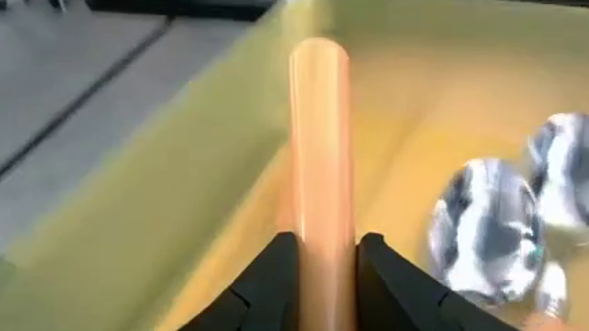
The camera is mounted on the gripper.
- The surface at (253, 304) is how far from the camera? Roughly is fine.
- Roughly 7 centimeters.
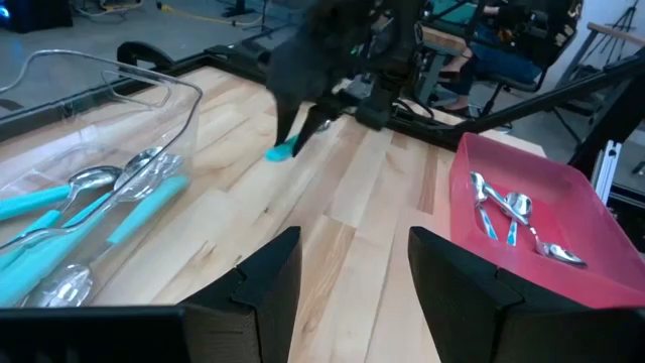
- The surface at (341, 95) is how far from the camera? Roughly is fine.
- Roughly 36 centimeters.
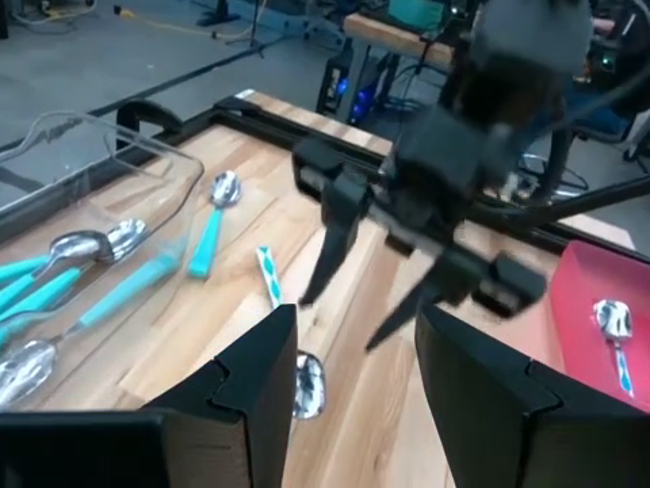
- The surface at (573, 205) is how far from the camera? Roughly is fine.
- Roughly 62 centimeters.
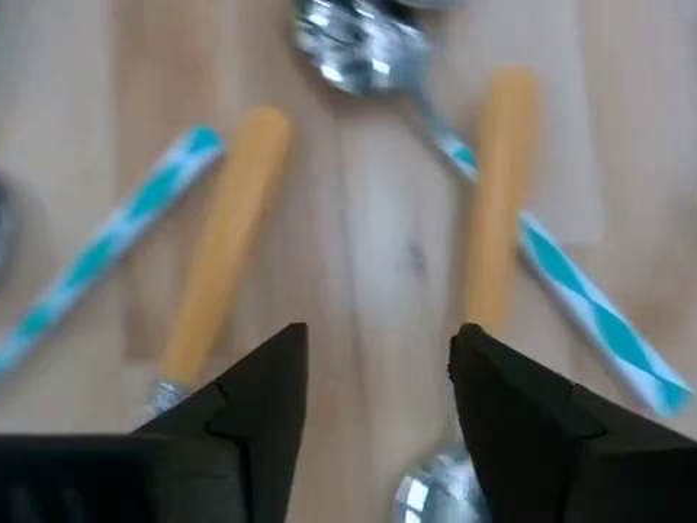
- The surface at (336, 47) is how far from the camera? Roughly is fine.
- Roughly 16 centimeters.
